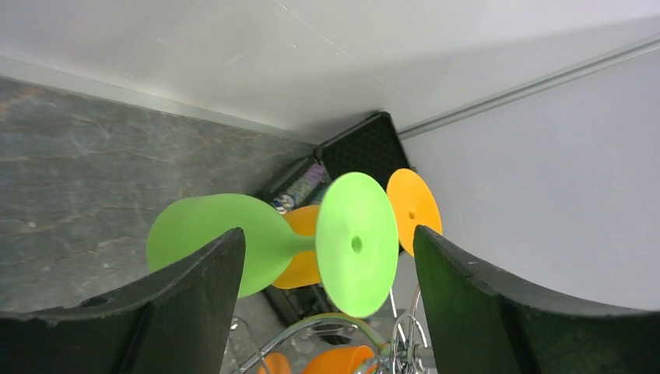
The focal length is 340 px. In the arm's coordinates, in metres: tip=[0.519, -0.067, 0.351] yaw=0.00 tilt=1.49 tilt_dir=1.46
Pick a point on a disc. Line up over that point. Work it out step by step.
Disc: at (356, 224)
Where the gripper would land: (315, 234)
Error right in the image ≈ 0.030 m
Error up in the image ≈ 0.016 m
Image right, in the arm's axes = (cos(yaw), sin(yaw)) = (cos(0.00), sin(0.00)) = (1.000, 0.000)
Image up, in the arm's axes = (-sin(yaw), cos(yaw)) = (0.000, 1.000)
Move = error right × image right + error up × image up = 0.030 × (1.000, 0.000) + 0.016 × (0.000, 1.000) = (0.030, 0.016) m
New position = tip + move = (0.519, -0.067) + (0.030, 0.016) = (0.549, -0.051) m
Distance to move = √(0.030² + 0.016²) = 0.034 m
Lined up to begin with (within 0.02 m)? 0.034 ≥ 0.02, so no
